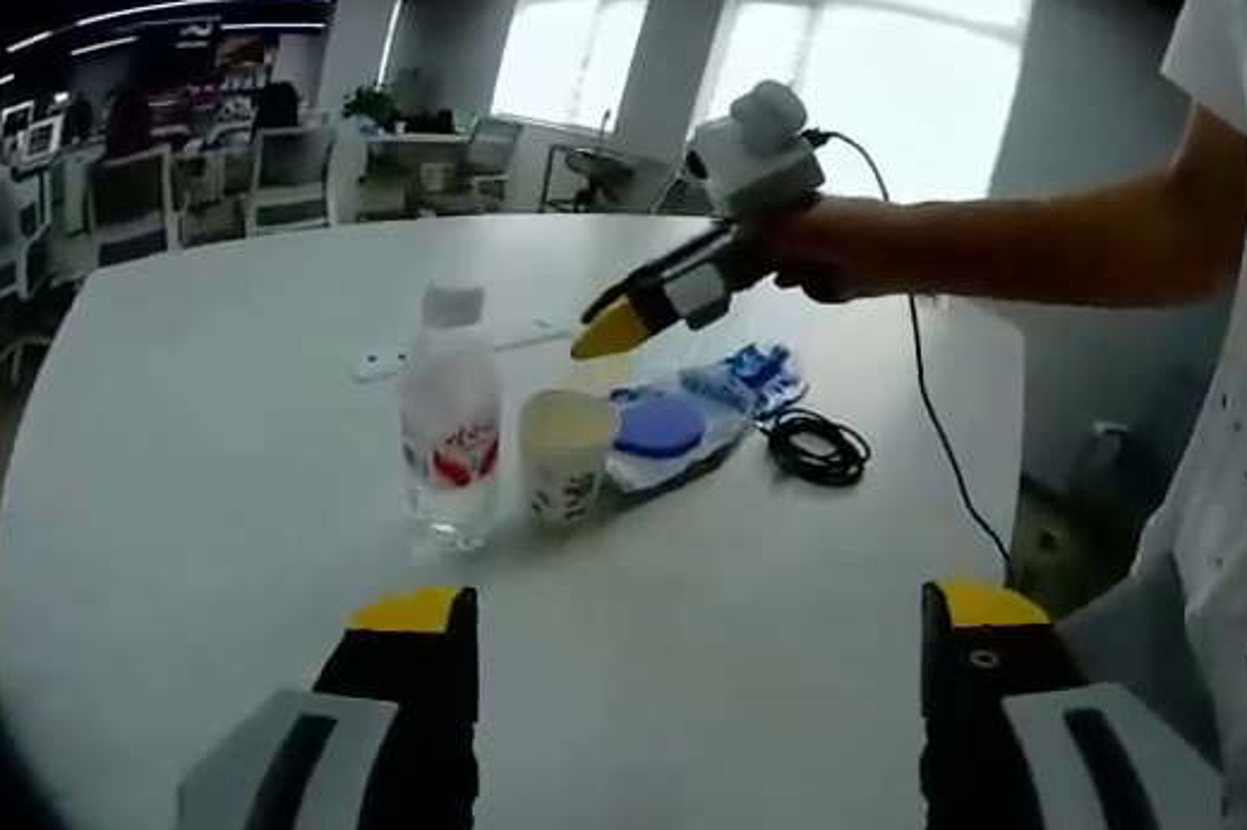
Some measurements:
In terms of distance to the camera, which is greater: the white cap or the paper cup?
The paper cup lies farther out.
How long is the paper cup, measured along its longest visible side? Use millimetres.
It's 93 mm long.
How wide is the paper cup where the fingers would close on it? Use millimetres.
I'd estimate 55 mm.
